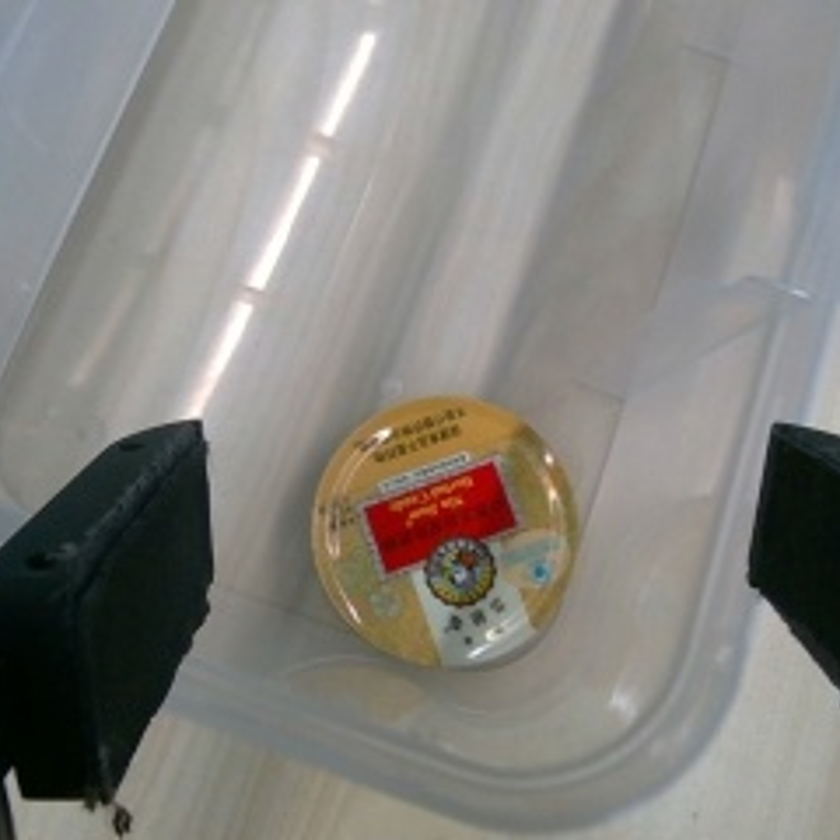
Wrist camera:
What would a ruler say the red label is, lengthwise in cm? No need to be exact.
4 cm
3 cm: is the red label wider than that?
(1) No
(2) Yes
1
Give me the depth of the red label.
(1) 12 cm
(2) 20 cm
2
